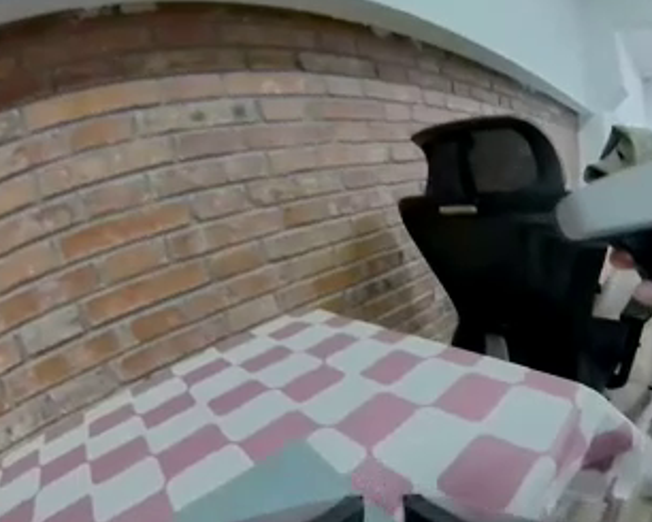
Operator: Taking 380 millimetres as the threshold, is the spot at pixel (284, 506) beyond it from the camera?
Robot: No.
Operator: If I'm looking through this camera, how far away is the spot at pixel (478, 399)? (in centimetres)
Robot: Estimated at 30.4 centimetres.
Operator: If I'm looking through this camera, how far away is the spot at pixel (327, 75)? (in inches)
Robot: The camera is 30.4 inches from the spot at pixel (327, 75).
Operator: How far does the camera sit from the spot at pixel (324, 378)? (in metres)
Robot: I'd say 0.429 metres.
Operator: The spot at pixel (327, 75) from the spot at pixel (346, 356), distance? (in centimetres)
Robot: Roughly 66.5 centimetres in a straight line.
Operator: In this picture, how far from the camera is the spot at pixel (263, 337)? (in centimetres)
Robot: Maybe 62.9 centimetres.
